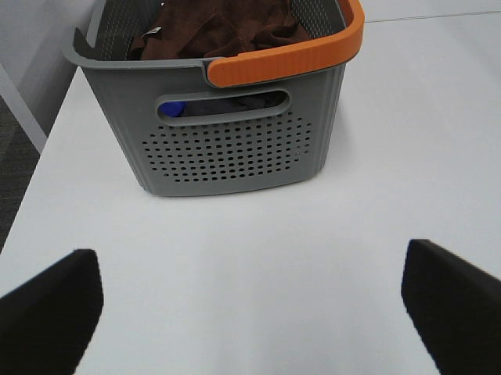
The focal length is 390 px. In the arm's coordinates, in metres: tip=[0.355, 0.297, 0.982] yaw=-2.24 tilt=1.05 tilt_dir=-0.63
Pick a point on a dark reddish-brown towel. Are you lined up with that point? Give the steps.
Dark reddish-brown towel: at (228, 26)
Spot straight below the gripper: below the image
Offset right in the image ≈ -0.033 m
Offset up in the image ≈ 0.397 m
Image right, in the arm's axes = (cos(yaw), sin(yaw)) = (cos(-2.24), sin(-2.24)) = (-0.620, -0.784)
Image up, in the arm's axes = (-sin(yaw), cos(yaw)) = (0.784, -0.620)
Move = offset right * image right + offset up * image up = -0.033 * (-0.620, -0.784) + 0.397 * (0.784, -0.620) = (0.332, -0.220) m
New position = tip + move = (0.355, 0.297) + (0.332, -0.220) = (0.687, 0.077) m
Length of the move = sqrt(0.332^2 + (-0.220)^2) = 0.398 m
Lined up (within 0.02 m)? 0.398 >= 0.02, so no
